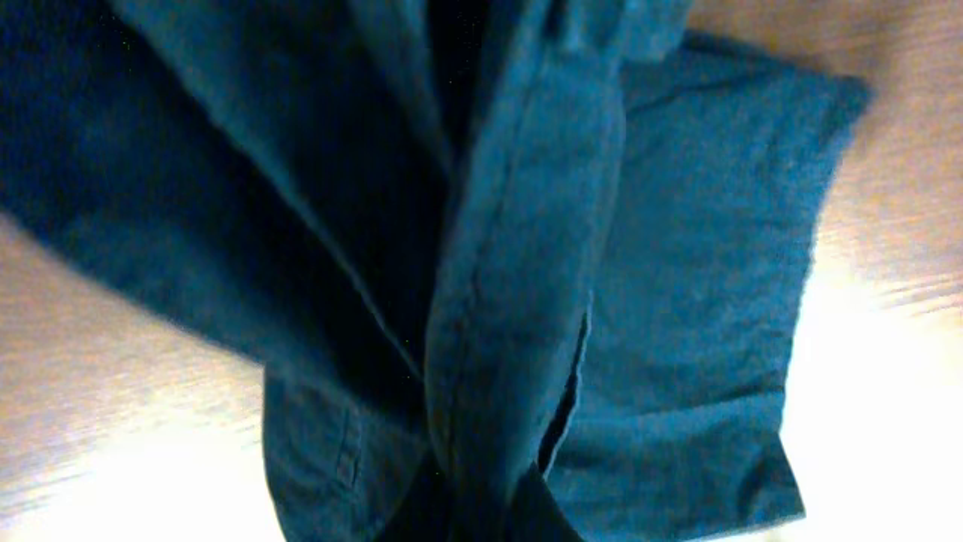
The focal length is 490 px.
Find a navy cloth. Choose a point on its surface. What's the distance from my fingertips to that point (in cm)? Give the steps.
Where the fingertips would meet: pixel (479, 445), depth ≈ 9.5 cm
Navy cloth: pixel (279, 200), depth ≈ 24.5 cm
Ahead = object depth - fingertip depth = 24.5 - 9.5 = 15.0 cm
Right of the fingertips ≈ -10.2 cm
Down from the fingertips ≈ -7.0 cm
Total distance = sqrt(ahead^2 + right^2 + down^2) = sqrt(15.0^2 + (-10.2)^2 + (-7.0)^2) = 19.4 cm
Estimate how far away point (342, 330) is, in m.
0.251
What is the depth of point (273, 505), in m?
0.287
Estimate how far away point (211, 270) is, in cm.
23.9
